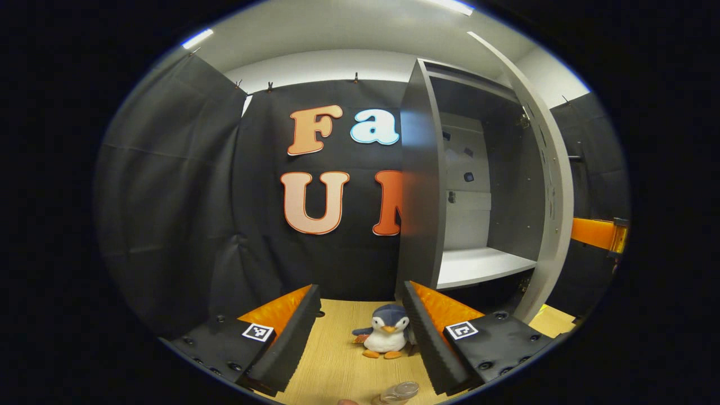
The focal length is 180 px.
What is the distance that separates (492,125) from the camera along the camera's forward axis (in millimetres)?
517

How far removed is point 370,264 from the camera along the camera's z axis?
748 mm

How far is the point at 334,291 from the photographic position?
0.756 m

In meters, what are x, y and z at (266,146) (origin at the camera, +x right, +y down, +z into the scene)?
(-0.468, -0.339, 0.791)

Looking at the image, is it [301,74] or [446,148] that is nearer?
[446,148]

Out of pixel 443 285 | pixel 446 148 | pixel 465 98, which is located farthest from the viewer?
pixel 446 148

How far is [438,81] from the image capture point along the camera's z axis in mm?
362

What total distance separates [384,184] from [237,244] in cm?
78.1

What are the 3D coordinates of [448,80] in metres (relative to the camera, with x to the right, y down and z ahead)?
(0.258, -0.405, 0.347)

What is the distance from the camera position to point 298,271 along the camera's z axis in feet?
2.514

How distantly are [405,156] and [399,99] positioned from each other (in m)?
0.522

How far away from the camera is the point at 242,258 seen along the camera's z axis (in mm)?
734

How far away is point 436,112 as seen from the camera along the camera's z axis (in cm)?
31.0

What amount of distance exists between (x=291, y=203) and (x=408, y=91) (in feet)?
2.296

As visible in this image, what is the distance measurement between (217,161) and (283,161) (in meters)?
0.350

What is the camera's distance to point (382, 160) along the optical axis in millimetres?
778

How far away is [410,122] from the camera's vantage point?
0.507 meters

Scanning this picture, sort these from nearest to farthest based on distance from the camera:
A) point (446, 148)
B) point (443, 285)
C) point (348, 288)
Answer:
point (443, 285), point (446, 148), point (348, 288)

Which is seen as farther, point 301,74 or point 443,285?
point 301,74

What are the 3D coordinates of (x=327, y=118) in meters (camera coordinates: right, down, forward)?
(-0.152, -0.493, 0.798)

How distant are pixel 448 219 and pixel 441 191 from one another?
33.5 centimetres

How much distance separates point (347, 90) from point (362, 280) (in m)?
1.129

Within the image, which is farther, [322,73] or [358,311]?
[322,73]
